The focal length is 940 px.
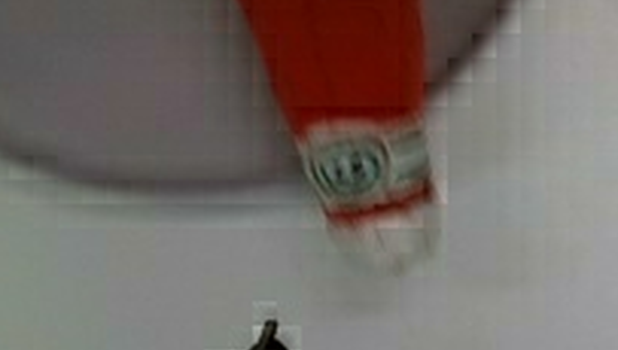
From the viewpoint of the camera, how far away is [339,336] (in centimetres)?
28.8

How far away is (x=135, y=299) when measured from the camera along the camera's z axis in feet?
0.953

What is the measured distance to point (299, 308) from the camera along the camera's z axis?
0.289 metres

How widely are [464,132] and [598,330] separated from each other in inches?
2.92

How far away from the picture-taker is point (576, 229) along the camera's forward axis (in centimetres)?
29.3

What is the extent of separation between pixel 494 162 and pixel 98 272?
129mm

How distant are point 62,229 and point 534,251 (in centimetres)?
14.8

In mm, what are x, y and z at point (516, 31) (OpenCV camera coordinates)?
(68, -47, 307)

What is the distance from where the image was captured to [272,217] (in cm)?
29.6

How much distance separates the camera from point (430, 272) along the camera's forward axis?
11.44 inches

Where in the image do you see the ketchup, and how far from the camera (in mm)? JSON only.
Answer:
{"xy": [339, 7], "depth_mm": 268}

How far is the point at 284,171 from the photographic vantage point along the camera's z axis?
289 mm

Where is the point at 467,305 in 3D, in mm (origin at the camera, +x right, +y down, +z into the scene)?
(49, 40, 288)

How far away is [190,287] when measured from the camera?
0.955ft
